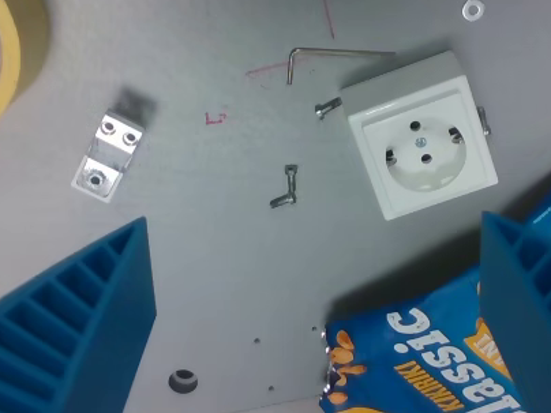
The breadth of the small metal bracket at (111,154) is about 2 cm.
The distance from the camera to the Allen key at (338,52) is 44 cm.
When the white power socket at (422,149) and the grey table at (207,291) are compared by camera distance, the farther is the grey table.
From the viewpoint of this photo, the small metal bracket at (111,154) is 44 cm away.
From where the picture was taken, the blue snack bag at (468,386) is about 48 cm away.
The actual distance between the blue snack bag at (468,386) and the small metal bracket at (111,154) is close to 24 cm.
